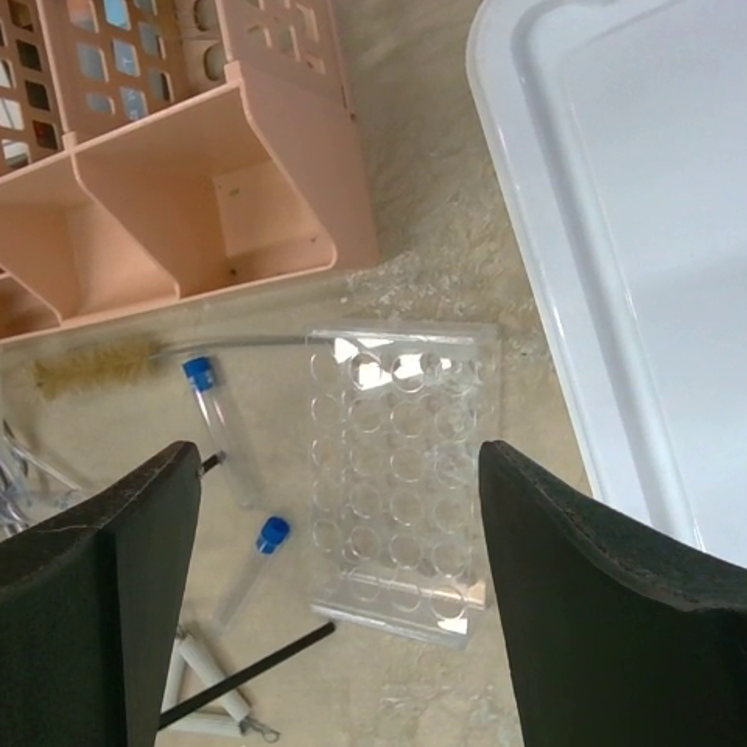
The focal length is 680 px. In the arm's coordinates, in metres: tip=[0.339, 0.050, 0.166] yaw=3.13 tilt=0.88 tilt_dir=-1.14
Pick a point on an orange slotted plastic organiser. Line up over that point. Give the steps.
Orange slotted plastic organiser: at (120, 178)
Going straight down, the gripper lands at: (513, 379)
Gap right in the picture ≈ -0.145 m
Gap up in the picture ≈ 0.083 m
Picture right, in the arm's axes = (cos(yaw), sin(yaw)) = (cos(3.13), sin(3.13)) = (-1.000, 0.012)
Picture up, in the arm's axes = (-sin(yaw), cos(yaw)) = (-0.012, -1.000)
Move = gap right · picture right + gap up · picture up = -0.145 · (-1.000, 0.012) + 0.083 · (-0.012, -1.000) = (0.144, -0.085) m
Target = tip + move = (0.339, 0.050) + (0.144, -0.085) = (0.483, -0.035) m
Length of the move = √(0.144² + (-0.085)²) = 0.167 m
Lined up to begin with (within 0.02 m)? 0.167 ≥ 0.02, so no
